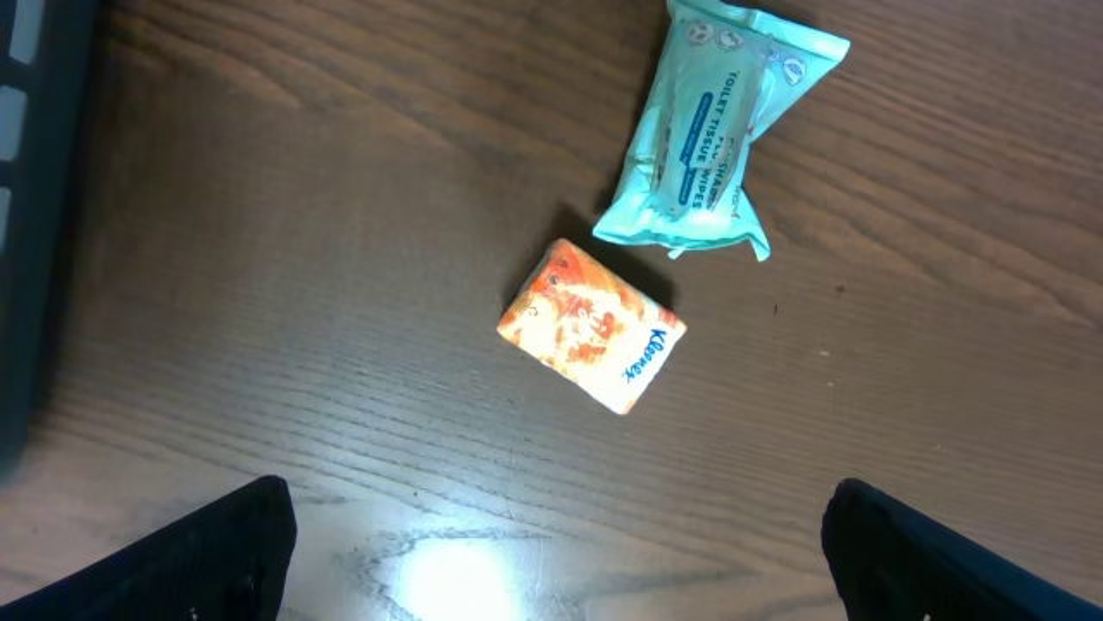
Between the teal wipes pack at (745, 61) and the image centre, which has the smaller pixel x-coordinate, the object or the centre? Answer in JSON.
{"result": "the centre"}
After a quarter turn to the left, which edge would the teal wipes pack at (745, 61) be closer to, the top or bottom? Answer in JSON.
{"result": "top"}
